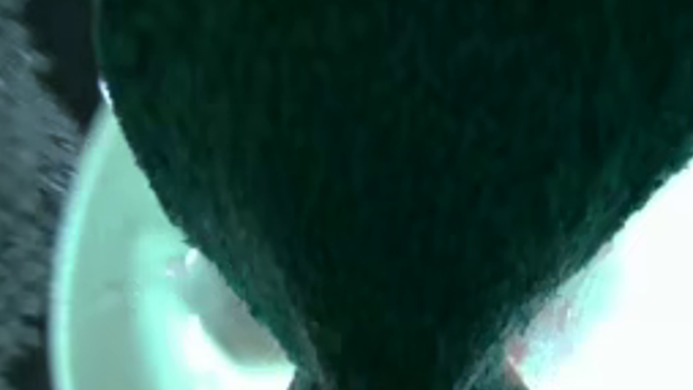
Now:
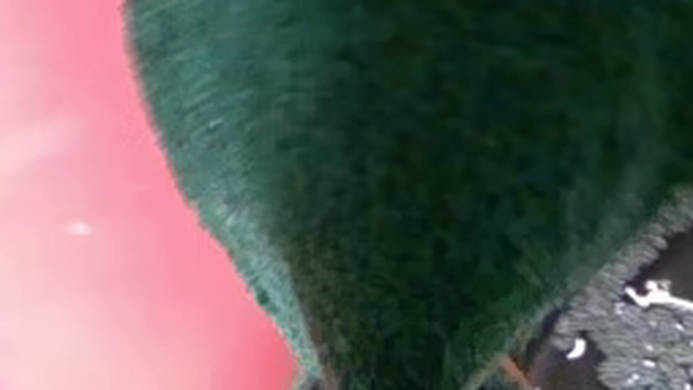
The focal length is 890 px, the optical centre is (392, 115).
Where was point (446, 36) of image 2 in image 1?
moved
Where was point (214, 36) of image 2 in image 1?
moved
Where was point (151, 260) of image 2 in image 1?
out of view
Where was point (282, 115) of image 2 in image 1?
moved
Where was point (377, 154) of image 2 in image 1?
moved
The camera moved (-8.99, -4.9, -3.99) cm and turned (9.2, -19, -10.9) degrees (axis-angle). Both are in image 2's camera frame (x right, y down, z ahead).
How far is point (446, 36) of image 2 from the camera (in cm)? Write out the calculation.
Same point in image 1: it moved, so can't triangulate
Estimated depth ≈ 7.8 cm
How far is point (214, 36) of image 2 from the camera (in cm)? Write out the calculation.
Same point in image 1: it moved, so can't triangulate
Estimated depth ≈ 8.4 cm
